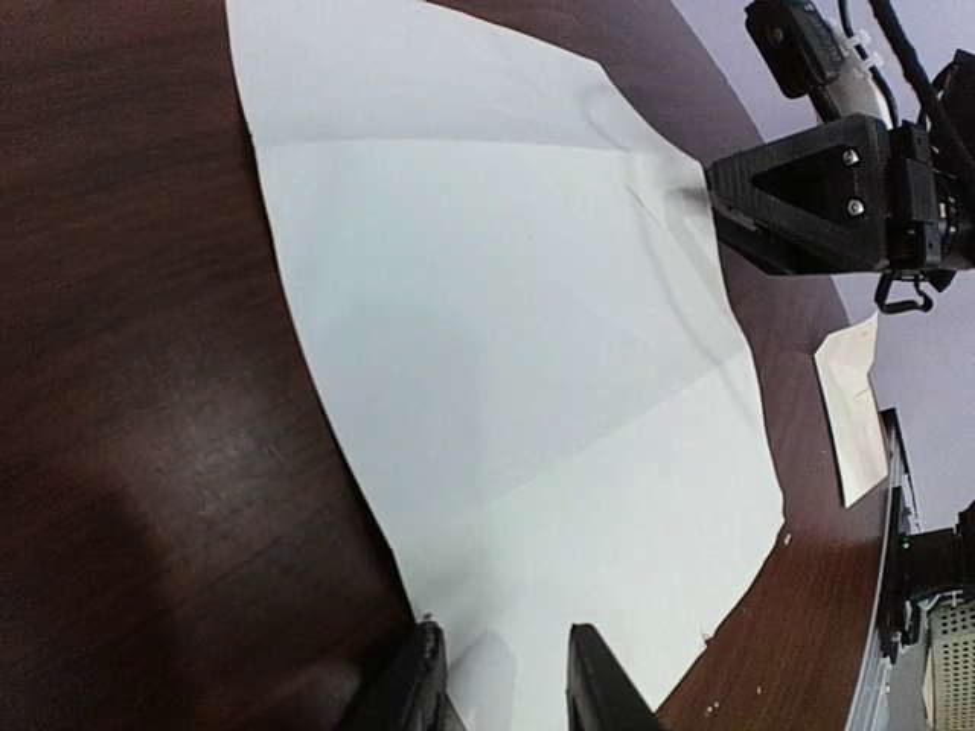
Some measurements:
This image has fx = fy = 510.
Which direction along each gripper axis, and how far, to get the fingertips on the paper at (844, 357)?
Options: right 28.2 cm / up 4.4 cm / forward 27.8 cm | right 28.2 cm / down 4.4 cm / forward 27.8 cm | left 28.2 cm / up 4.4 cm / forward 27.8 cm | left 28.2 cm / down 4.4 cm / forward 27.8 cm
right 28.2 cm / down 4.4 cm / forward 27.8 cm

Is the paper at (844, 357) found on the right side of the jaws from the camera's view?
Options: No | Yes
Yes

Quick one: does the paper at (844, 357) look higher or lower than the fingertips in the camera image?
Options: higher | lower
higher

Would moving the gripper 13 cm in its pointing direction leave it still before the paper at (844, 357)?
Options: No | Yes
Yes

